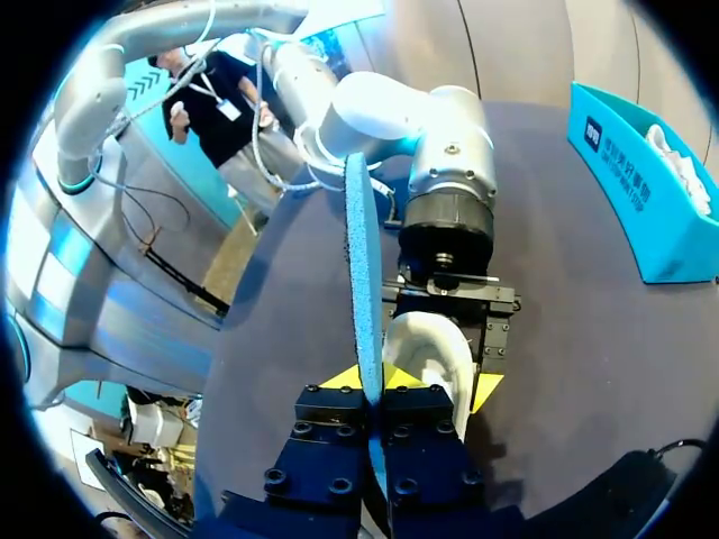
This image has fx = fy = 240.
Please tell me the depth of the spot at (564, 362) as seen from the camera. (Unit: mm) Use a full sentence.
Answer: The camera sees the spot at (564, 362) at a depth of 169 mm.
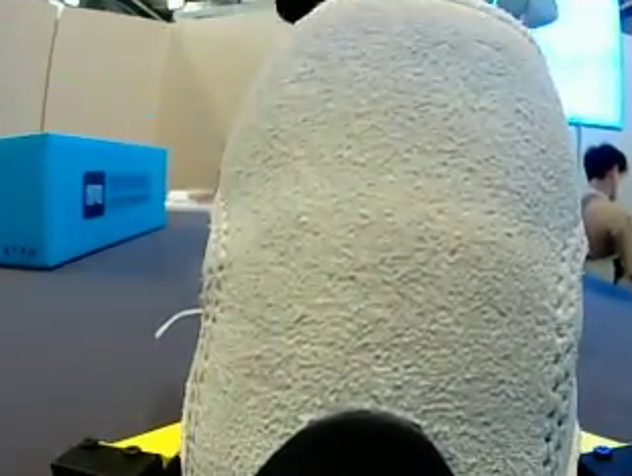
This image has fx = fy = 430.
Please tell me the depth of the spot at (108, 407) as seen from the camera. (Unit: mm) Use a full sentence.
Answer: The camera sees the spot at (108, 407) at a depth of 164 mm.
